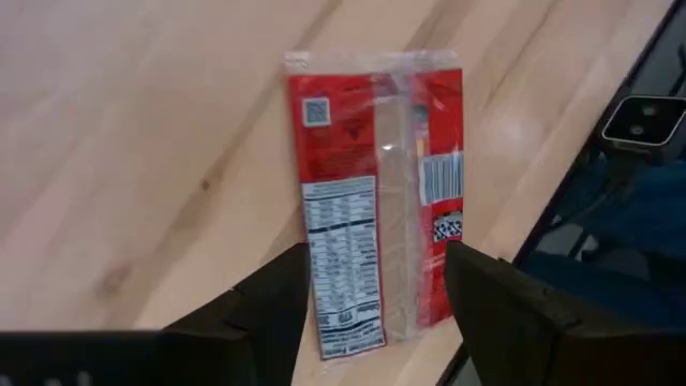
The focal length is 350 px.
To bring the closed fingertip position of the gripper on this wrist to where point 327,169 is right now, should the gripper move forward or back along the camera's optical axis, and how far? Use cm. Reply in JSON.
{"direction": "forward", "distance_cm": 6.6}

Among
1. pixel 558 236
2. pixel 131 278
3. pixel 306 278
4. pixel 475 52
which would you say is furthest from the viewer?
pixel 558 236

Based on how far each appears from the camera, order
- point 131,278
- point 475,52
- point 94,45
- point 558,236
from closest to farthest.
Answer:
point 94,45 → point 131,278 → point 475,52 → point 558,236

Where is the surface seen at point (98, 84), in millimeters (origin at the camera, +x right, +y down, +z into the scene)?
(-95, -43, 132)

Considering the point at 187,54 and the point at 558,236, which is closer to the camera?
the point at 187,54

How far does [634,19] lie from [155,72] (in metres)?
0.363

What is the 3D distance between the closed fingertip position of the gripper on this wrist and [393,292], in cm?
10.8

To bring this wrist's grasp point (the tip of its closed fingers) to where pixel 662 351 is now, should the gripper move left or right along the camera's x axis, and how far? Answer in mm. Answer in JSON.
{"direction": "right", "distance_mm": 26}

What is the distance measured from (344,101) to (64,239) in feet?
0.442

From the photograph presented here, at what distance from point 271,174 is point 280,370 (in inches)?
4.42

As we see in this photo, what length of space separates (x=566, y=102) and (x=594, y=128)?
4.8 centimetres

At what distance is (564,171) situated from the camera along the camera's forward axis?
0.292 meters

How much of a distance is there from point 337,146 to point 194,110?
2.64 inches

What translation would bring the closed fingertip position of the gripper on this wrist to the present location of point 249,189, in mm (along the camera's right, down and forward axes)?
(-57, -23, 60)

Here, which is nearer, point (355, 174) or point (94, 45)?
point (94, 45)

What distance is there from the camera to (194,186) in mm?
158

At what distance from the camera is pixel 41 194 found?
0.433 feet

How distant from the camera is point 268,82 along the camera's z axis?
16.2 centimetres

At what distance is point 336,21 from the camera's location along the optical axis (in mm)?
170

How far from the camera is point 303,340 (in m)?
0.207

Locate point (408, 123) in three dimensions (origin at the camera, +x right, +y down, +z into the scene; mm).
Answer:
(35, -40, 194)

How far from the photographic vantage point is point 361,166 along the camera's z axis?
0.182 m

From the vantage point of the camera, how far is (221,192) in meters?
0.164

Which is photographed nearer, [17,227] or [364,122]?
[17,227]

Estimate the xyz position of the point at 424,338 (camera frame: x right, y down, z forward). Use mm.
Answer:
(59, 107, 260)

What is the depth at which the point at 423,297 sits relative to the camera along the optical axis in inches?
8.71

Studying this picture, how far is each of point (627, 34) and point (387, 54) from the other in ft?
0.798
